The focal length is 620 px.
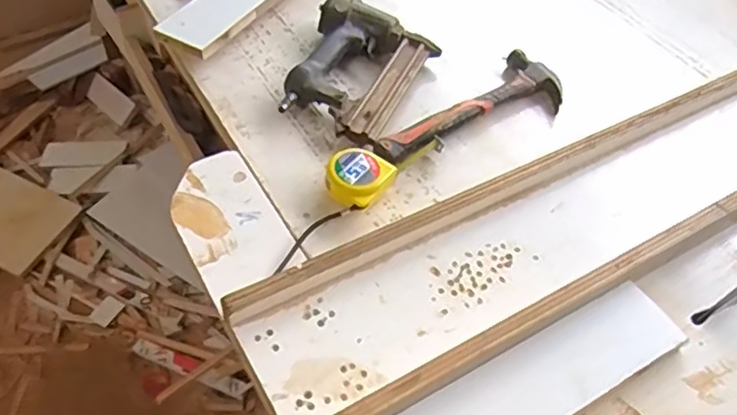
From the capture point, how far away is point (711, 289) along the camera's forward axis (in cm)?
63.6

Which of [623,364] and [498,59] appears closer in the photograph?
[623,364]

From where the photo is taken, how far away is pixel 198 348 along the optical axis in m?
1.384

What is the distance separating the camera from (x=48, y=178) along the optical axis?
64.79 inches

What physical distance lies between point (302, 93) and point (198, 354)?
83.1 cm

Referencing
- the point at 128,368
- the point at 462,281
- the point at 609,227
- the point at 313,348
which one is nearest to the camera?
the point at 313,348

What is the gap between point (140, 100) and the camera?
70.76 inches

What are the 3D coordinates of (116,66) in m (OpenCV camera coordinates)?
(-0.766, -0.430, 1.867)

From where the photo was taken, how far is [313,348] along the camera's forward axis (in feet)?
1.794

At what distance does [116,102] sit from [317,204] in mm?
1380

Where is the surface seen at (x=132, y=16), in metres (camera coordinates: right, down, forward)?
(-0.438, -0.355, 1.140)

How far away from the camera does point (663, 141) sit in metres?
0.748

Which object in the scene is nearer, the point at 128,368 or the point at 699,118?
the point at 699,118

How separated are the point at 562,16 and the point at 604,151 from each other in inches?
12.21

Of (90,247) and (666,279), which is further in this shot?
(90,247)

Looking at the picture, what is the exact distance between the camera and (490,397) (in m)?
0.533

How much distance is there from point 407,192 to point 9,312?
3.749ft

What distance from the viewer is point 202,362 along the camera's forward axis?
1.359 m

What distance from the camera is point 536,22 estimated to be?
931 millimetres

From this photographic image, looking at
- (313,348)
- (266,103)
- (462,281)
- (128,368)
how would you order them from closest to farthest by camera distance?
(313,348), (462,281), (266,103), (128,368)

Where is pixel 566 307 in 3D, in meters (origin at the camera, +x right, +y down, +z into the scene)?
(0.179, 0.091, 0.573)

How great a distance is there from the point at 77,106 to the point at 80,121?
0.210 ft

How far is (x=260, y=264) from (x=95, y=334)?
38.08 inches
